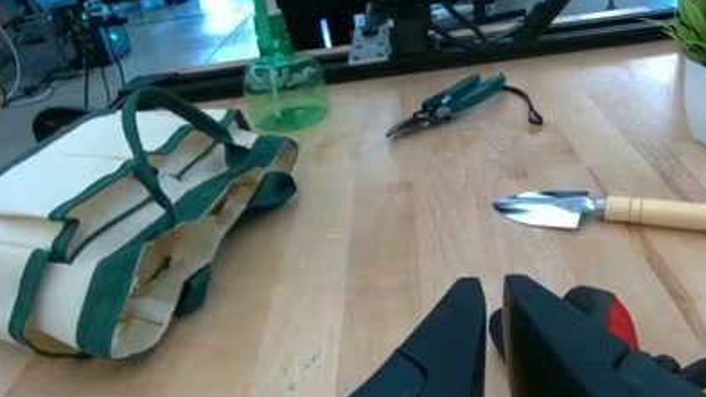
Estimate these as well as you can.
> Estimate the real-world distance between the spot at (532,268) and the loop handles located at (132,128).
10.4 in.
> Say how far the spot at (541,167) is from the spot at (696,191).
4.5 in.
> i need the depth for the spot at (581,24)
28.8 in.
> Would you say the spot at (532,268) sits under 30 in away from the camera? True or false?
True.
